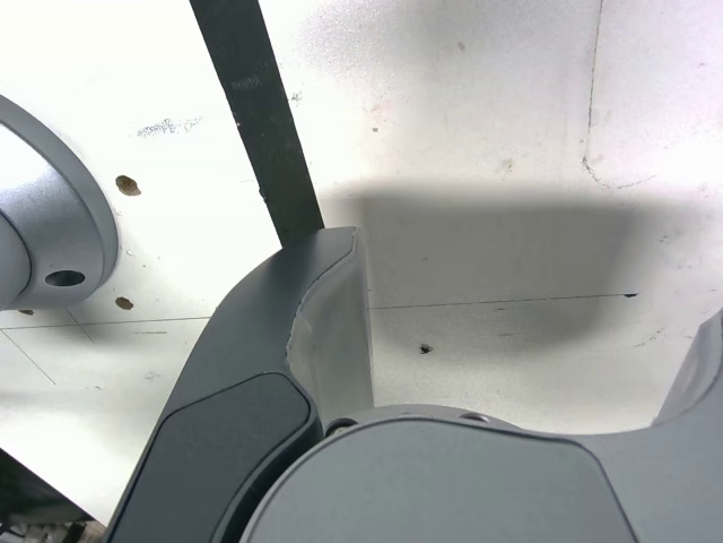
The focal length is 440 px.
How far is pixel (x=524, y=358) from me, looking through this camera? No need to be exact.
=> Roughly 208 millimeters.
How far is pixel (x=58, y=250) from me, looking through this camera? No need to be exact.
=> Roughly 169 millimeters.
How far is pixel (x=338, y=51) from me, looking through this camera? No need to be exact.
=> Roughly 130 millimeters.
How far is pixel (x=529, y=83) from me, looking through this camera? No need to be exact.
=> Roughly 130 millimeters.
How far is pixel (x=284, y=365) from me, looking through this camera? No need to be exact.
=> Roughly 79 millimeters.
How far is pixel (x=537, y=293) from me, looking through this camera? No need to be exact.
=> Roughly 182 millimeters.
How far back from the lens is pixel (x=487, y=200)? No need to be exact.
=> Roughly 156 millimeters.
